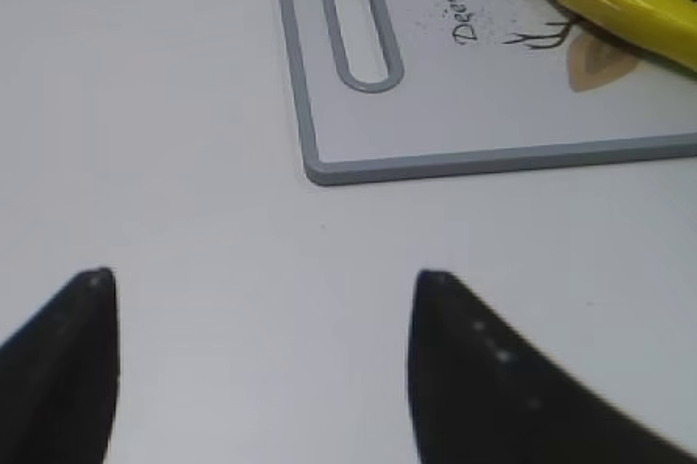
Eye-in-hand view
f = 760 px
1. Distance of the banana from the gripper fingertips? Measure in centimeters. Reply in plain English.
About 40.2 cm from the banana.
